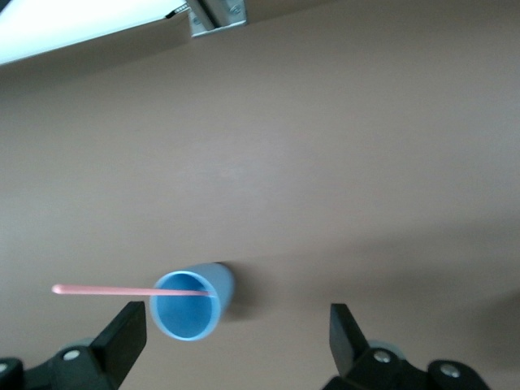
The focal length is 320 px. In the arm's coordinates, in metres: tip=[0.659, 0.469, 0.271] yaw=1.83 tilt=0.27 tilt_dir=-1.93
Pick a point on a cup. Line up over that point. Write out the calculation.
Cup: pixel (188, 305)
Where the gripper would land: (295, 246)
Gap right in the picture ≈ -0.135 m
Gap up in the picture ≈ -0.074 m
Picture right, in the arm's axes = (cos(yaw), sin(yaw)) = (cos(1.83), sin(1.83)) = (-0.256, 0.967)
Picture up, in the arm's axes = (-sin(yaw), cos(yaw)) = (-0.967, -0.256)
Move = gap right · picture right + gap up · picture up = -0.135 · (-0.256, 0.967) + (-0.074) · (-0.967, -0.256) = (0.106, -0.112) m
New position = tip + move = (0.659, 0.469) + (0.106, -0.112) = (0.765, 0.357) m
Distance to move = √(0.106² + (-0.112)²) = 0.154 m
Lined up before the move (within 0.02 m)? 0.154 ≥ 0.02, so no
